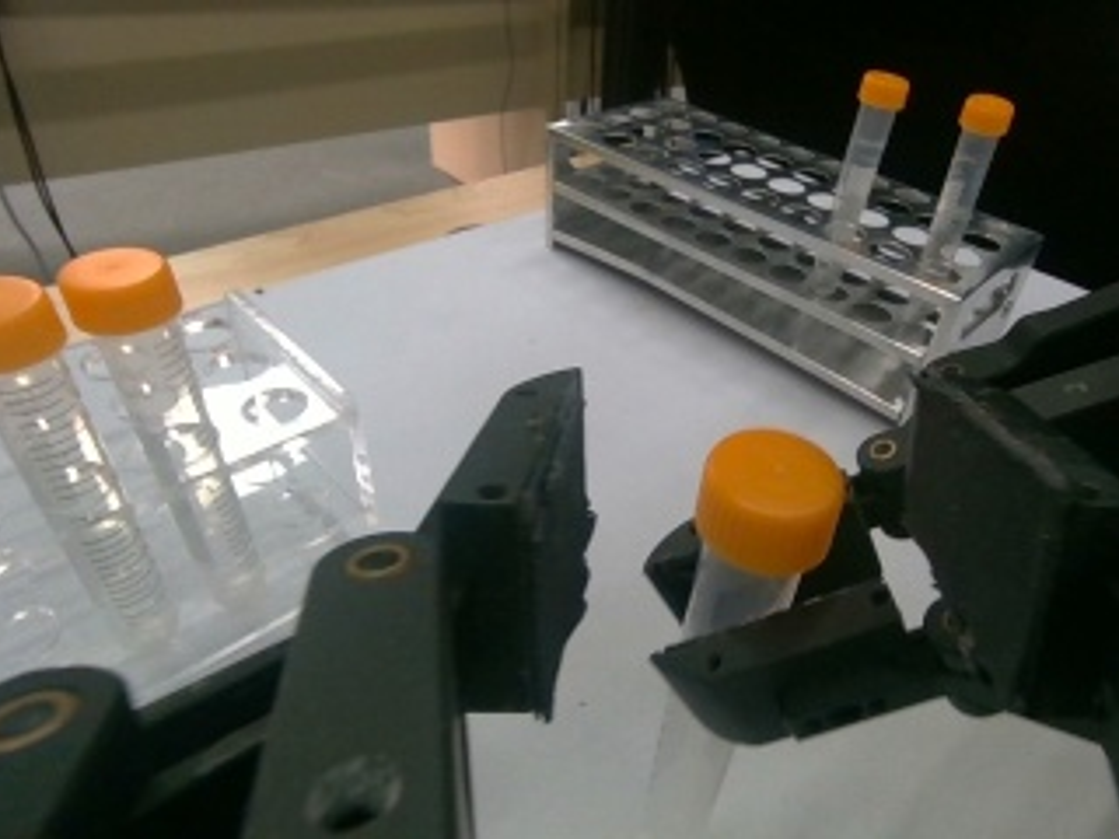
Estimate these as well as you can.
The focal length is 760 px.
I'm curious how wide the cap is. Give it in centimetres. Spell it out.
Two centimetres.

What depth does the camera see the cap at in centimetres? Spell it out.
Eleven centimetres.

